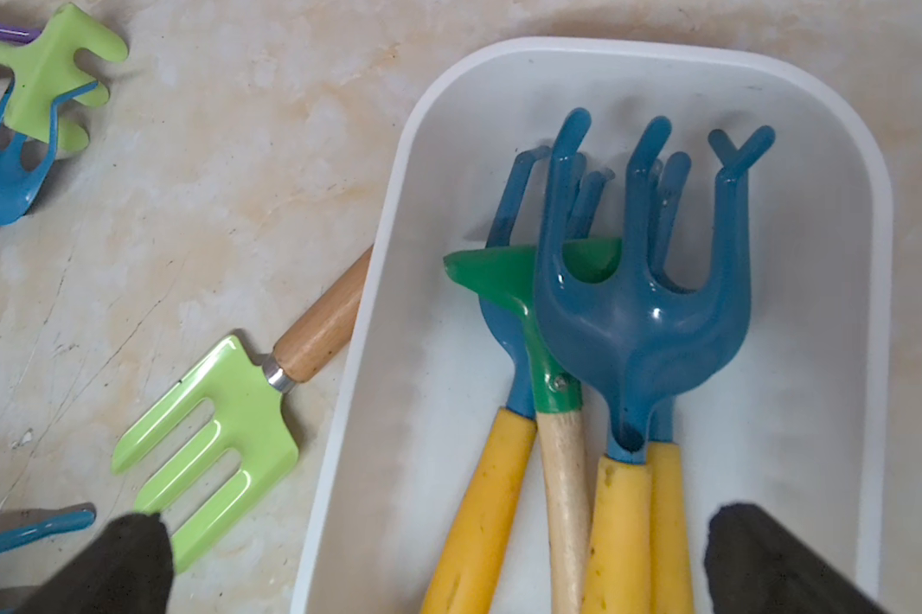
To reach the green fork at (226, 433), the storage box at (629, 52) would have to move horizontally in the image, toward the left.
The answer for where the storage box at (629, 52) is vertically in the image relative to the green fork at (226, 433) is up.
